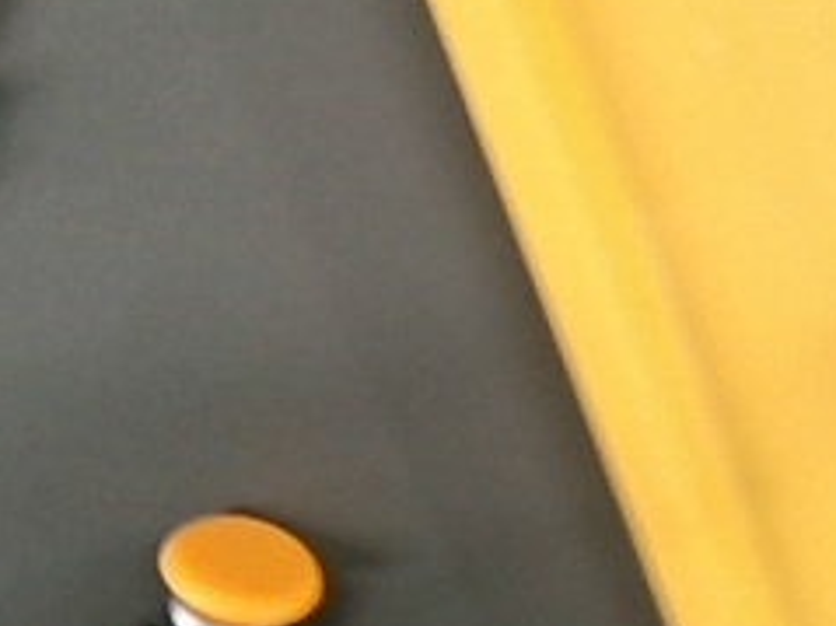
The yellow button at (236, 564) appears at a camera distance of 0.332 m.
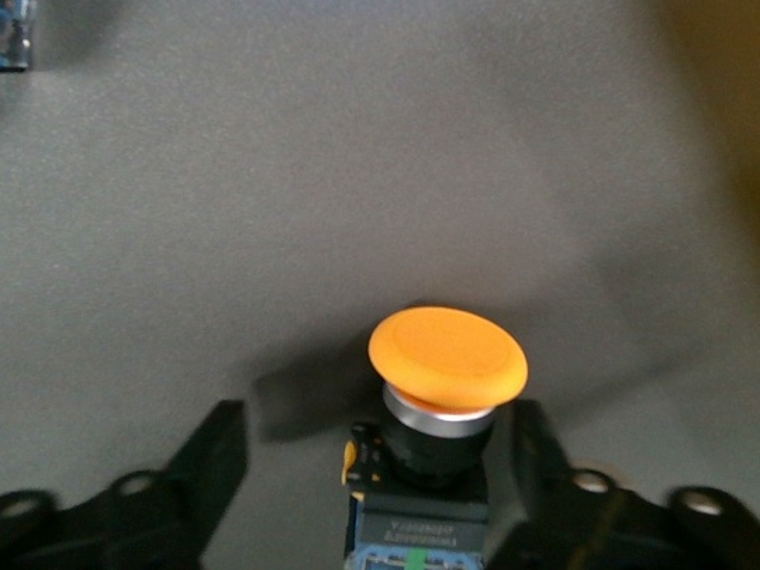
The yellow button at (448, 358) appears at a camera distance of 0.133 m.
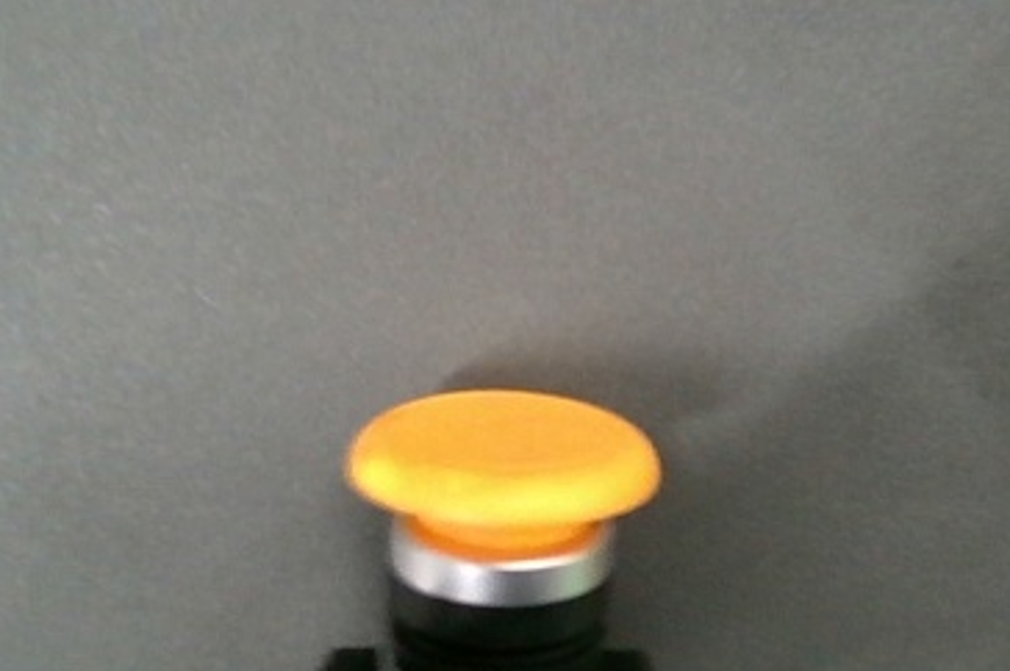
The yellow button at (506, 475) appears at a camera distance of 0.129 m.
